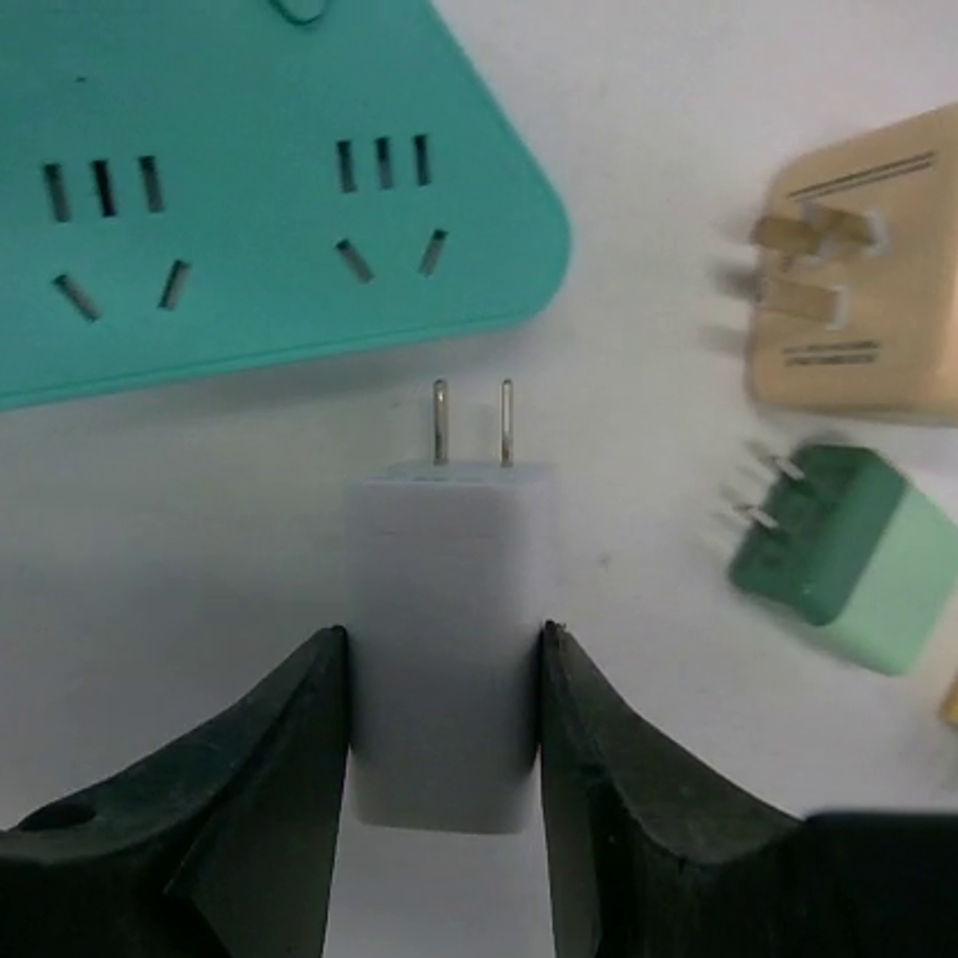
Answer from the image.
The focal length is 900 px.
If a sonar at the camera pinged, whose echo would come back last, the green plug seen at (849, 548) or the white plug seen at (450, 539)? The green plug
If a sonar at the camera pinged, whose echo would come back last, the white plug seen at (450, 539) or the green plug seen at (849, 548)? The green plug
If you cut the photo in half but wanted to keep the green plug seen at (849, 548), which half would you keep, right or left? Right
